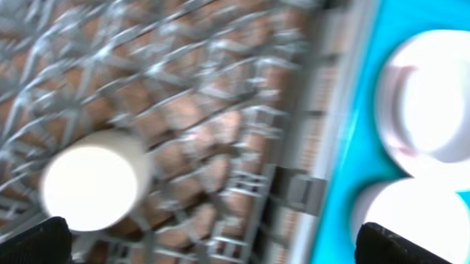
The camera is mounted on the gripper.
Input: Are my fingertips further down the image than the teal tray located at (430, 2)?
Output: Yes.
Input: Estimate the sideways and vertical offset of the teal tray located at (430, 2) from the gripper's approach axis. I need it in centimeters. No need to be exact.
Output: Move the gripper 27cm right and 5cm up.
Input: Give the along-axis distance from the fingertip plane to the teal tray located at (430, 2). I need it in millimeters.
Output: The teal tray located at (430, 2): 332mm.
